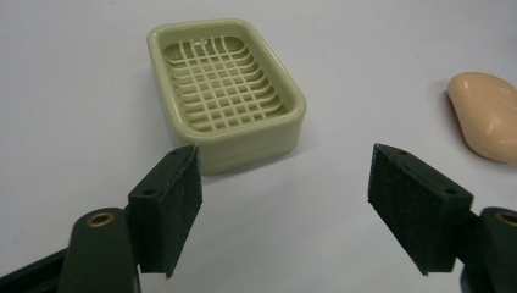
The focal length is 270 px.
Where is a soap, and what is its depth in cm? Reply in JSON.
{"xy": [488, 115], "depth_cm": 19.6}
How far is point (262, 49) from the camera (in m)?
0.200
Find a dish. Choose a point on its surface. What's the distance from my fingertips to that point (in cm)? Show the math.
Where the fingertips would meet: pixel (281, 164), depth ≈ 11.4 cm
Dish: pixel (226, 92), depth ≈ 18.8 cm
Forward = object depth − fingertip depth = 18.8 − 11.4 = 7.4 cm
Right of the fingertips ≈ -3.3 cm
Down from the fingertips ≈ -4.6 cm
Total distance = √(forward² + right² + down²) = √(7.4² + (-3.3)² + (-4.6)²) = 9.3 cm
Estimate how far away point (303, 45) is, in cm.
26.4
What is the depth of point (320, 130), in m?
0.198
